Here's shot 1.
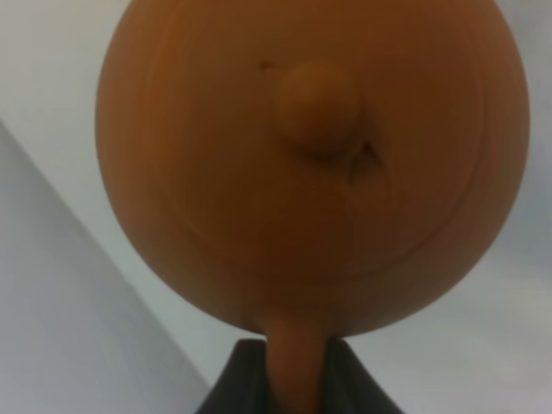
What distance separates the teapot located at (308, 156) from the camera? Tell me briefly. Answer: I'd estimate 0.089 m.
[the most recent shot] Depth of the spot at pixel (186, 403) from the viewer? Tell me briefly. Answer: I'd say 0.374 m.
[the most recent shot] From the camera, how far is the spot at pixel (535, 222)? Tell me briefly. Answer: Roughly 0.208 m from the viewpoint.
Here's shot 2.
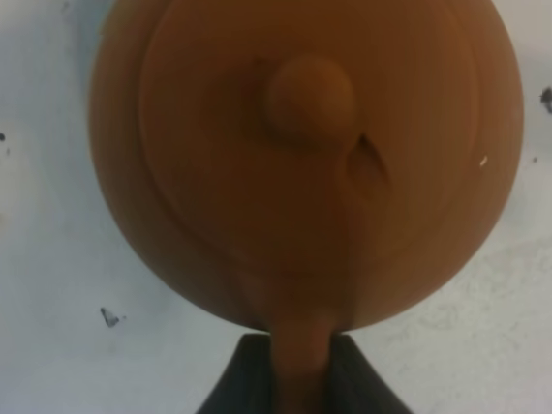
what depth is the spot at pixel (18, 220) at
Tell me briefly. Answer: About 0.202 m from the camera.
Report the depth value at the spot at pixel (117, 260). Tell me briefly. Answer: About 0.200 m from the camera.
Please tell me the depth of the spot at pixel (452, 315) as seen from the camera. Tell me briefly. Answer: It's roughly 0.186 m from the lens.
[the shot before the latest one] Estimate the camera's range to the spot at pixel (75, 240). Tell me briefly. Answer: 0.349 m, roughly.
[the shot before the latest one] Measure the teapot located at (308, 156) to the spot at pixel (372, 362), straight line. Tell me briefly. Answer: Roughly 0.239 m.
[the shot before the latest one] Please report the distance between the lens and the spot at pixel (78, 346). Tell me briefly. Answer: Roughly 0.347 m.
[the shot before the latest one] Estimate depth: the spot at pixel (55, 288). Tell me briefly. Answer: Looks like 0.344 m.
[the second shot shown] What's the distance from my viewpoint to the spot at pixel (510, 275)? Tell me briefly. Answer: Approximately 0.180 m.
